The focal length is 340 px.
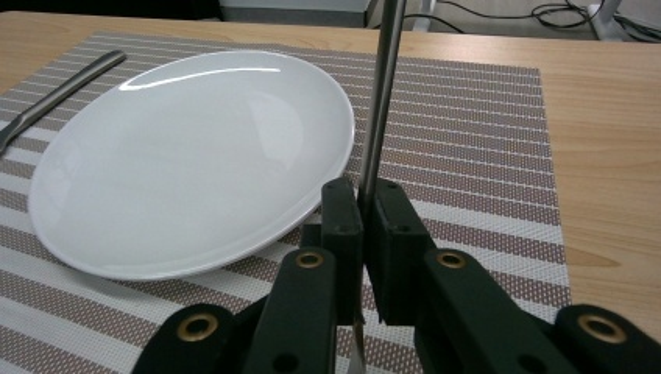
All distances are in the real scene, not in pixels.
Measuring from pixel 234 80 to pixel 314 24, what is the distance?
159.4cm

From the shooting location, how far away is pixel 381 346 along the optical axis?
0.473ft

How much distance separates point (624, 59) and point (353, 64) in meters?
0.21

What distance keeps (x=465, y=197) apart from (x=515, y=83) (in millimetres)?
121

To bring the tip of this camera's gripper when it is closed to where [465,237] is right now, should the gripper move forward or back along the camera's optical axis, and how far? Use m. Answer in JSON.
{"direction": "forward", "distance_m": 0.062}

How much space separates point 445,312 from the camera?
6.1 centimetres

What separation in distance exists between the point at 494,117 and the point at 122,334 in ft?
0.82

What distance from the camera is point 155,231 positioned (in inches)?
7.34

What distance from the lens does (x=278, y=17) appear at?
1733mm

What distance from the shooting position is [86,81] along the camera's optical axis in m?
0.30

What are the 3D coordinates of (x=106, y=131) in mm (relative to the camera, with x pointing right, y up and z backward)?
(-160, 39, -241)

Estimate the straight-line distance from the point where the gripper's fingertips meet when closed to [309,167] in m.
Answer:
0.10

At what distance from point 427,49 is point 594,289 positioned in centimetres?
22.0

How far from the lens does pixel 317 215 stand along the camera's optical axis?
7.46 inches

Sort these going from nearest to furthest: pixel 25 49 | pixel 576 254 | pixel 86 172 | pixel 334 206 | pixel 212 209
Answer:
pixel 334 206 < pixel 576 254 < pixel 212 209 < pixel 86 172 < pixel 25 49

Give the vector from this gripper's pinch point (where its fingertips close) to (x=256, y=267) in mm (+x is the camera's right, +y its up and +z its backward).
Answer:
(-46, -35, -61)

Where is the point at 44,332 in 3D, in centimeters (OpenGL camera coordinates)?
(-13.7, -7.0, -16.1)

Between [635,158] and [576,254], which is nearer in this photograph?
[576,254]

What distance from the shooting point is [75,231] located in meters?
0.18

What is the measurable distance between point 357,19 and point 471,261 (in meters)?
1.74

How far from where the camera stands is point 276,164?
0.21 m

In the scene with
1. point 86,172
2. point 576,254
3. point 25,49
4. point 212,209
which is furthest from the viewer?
point 25,49

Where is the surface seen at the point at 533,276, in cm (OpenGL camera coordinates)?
(9.6, -4.3, -15.9)

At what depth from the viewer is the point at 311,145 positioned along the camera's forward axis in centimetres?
21.9

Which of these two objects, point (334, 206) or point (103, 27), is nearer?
point (334, 206)

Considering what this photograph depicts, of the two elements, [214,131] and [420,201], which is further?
[214,131]

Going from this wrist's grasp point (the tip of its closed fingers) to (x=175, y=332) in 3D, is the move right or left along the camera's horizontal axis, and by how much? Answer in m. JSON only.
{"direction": "left", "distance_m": 0.034}
